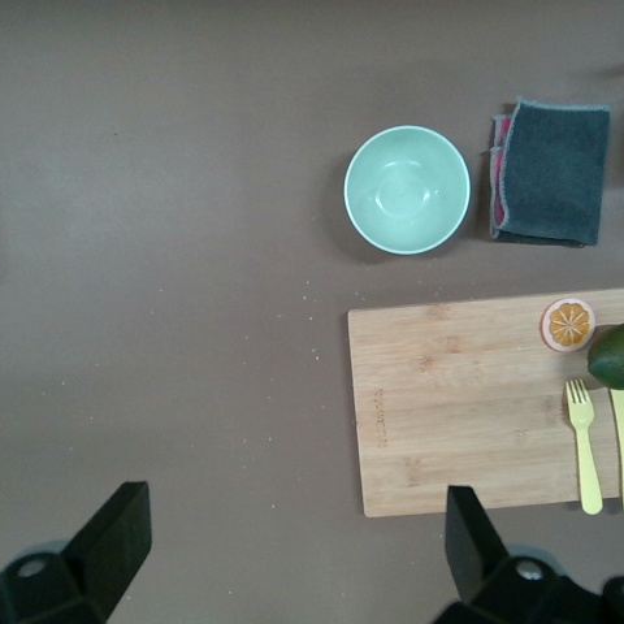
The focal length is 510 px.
<question>Give me the range from the camera to the cutting board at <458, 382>. Measure in m. Format: JSON</question>
<answer>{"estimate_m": 0.543}</answer>
<question>gripper-frame offset to the blue bowl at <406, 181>? Measure in m. Format: JSON Positive means right and down and forward.</question>
<answer>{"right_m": 0.085, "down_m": -0.153, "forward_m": 0.365}</answer>
<question>gripper to the cutting board: go left or go right? Format: JSON</question>
<answer>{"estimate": "right"}</answer>
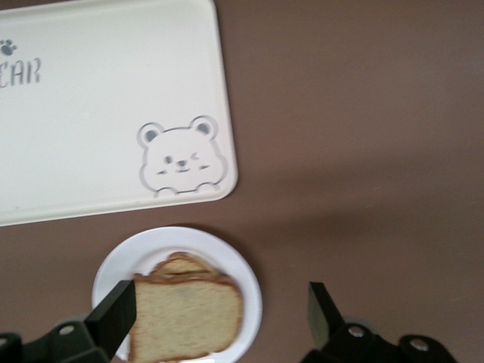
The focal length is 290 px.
<question>Give me the range from the camera to the plate at <148, 247>. Measure in m. Format: JSON</question>
<answer>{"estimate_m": 0.388}</answer>
<question>gripper to the plate at <148, 247>: go left or go right? Format: JSON</question>
<answer>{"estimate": "left"}</answer>
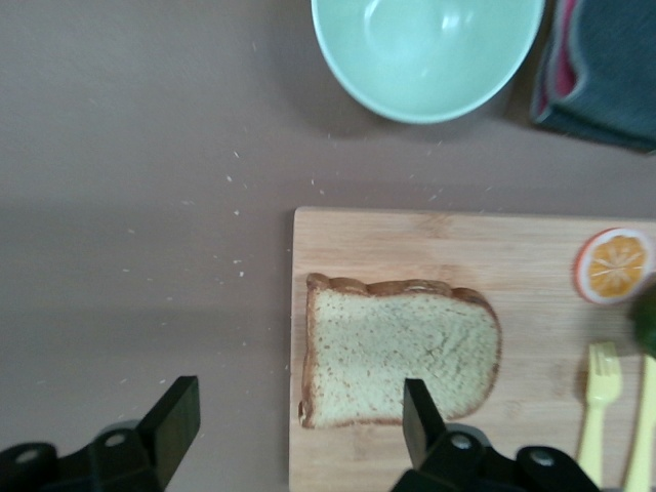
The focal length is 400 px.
<question>Give me the range from the camera to the wooden cutting board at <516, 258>. Measure in m. Format: JSON</question>
<answer>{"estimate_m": 0.282}</answer>
<question>gripper to the wooden cutting board: go left or go right? Format: JSON</question>
<answer>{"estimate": "right"}</answer>
